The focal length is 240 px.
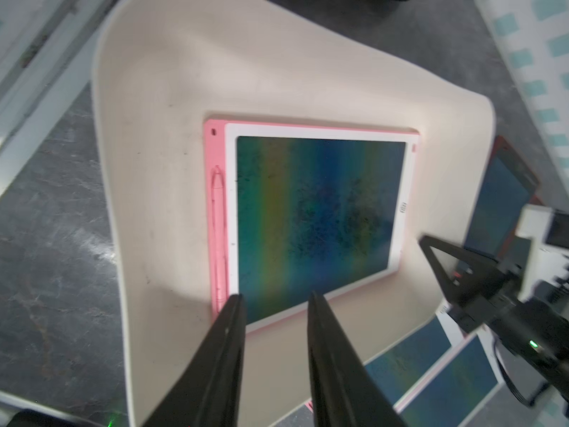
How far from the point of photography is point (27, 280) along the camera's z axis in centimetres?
22.3

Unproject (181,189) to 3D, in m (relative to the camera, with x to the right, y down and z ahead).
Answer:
(-0.090, -0.020, 0.202)

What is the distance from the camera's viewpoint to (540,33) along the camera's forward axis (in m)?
0.37

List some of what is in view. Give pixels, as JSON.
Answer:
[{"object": "storage box", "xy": [157, 111]}]

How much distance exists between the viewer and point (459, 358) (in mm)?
446

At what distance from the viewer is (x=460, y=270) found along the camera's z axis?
304 millimetres

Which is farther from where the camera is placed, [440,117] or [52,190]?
[440,117]

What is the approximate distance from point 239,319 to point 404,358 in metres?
0.41

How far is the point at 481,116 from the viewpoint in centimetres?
24.7

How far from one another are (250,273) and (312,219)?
8.1 cm

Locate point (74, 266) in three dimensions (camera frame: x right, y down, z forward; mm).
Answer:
(-218, 51, 235)

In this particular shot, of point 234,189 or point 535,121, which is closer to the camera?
point 234,189

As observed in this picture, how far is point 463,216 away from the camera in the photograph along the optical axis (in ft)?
0.95

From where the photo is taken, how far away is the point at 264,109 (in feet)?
0.68

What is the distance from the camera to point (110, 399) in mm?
261

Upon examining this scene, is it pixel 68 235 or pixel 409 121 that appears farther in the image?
pixel 409 121

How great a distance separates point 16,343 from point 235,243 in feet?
0.82

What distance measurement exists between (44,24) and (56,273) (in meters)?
0.22
